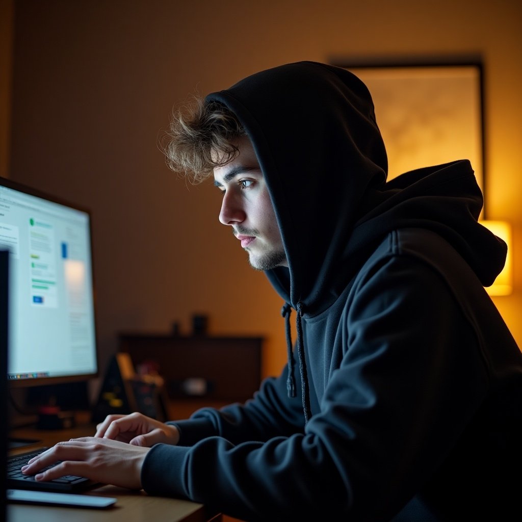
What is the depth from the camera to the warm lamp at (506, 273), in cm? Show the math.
Edge pixels: (495, 220), (501, 296)
True span across the line of sight ≈ 34.4 cm
Apparent span = √((501 − 495)² + (296 − 220)²) = 76 px
Focal length ≈ 590 px
Distance = focal length × true span ÷ apparent span = 590 × 34.4 ÷ 76 = 267.1 cm
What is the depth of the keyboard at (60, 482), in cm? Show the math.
Edge pixels: (7, 478), (98, 484)
True span across the line of sight ≈ 13.0 cm
Apparent span = √((98 − 7)² + (484 − 478)²) = 91 px
Distance = focal length × true span ÷ apparent span = 590 × 13.0 ÷ 91 = 84.3 cm
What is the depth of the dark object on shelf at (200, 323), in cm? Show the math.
Edge pixels: (200, 313), (200, 336)
True span across the line of sight ≈ 11.2 cm
Apparent span = 336 − 313 = 23 px
Distance = focal length × true span ÷ apparent span = 590 × 11.2 ÷ 23 = 287.3 cm
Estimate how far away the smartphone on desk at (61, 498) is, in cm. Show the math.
Edge pixels: (6, 495), (115, 504)
True span across the line of sight ≈ 14.4 cm
Apparent span = √((115 − 6)² + (504 − 495)²) = 109 px
Distance = focal length × true span ÷ apparent span = 590 × 14.4 ÷ 109 = 77.9 cm
